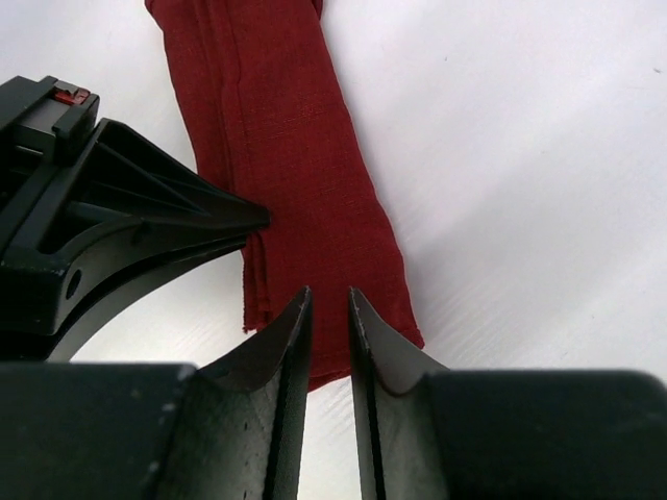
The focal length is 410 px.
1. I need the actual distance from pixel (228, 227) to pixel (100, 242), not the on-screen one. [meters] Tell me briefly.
A string stretched from pixel (228, 227) to pixel (100, 242) would measure 0.067 m.
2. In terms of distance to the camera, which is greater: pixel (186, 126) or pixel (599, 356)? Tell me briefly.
Of pixel (186, 126) and pixel (599, 356), the one with the larger depth is pixel (186, 126).
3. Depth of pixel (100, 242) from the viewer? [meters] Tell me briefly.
Looking through the camera, pixel (100, 242) is about 0.111 m away.
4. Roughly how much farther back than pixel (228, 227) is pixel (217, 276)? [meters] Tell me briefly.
Relative to the camera, pixel (217, 276) is deeper than pixel (228, 227) by 0.066 m.
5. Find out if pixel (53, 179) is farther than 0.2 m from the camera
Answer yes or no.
No
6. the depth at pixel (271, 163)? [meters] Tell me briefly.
Pixel (271, 163) lies at roughly 0.218 m from the camera.
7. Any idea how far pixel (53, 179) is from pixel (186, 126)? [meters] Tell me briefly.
Pixel (53, 179) and pixel (186, 126) are 0.138 m apart.
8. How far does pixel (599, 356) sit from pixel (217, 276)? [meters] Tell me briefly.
The vector from pixel (217, 276) to pixel (599, 356) has a length of 0.201 m.
